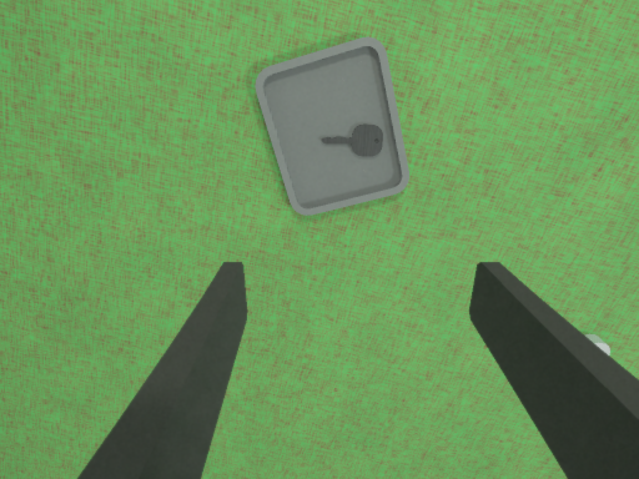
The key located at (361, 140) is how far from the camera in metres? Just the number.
0.324

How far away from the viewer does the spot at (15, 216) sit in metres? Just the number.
0.370

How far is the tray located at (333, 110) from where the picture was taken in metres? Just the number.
0.320

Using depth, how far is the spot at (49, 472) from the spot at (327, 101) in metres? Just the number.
0.588

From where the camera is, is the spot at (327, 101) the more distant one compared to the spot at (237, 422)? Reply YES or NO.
NO

